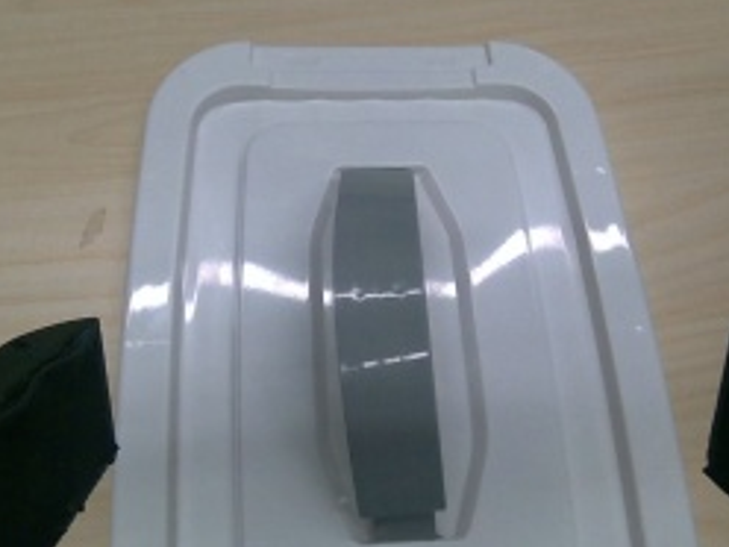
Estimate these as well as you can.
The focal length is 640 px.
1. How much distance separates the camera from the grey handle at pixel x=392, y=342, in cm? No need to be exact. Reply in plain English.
The camera is separated from the grey handle at pixel x=392, y=342 by 17 centimeters.
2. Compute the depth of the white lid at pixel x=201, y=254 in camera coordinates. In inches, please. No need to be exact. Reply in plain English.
The camera sees the white lid at pixel x=201, y=254 at a depth of 8 inches.
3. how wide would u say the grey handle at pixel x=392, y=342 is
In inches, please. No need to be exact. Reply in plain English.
From the image, the width of the grey handle at pixel x=392, y=342 is estimated at 1 inch.
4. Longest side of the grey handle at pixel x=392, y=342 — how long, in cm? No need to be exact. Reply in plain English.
The physical length of the grey handle at pixel x=392, y=342 comes to roughly 11 centimeters.
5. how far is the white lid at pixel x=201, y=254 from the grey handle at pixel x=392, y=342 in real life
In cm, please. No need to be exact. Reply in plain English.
The straight-line distance between the grey handle at pixel x=392, y=342 and the white lid at pixel x=201, y=254 is 8 centimeters.
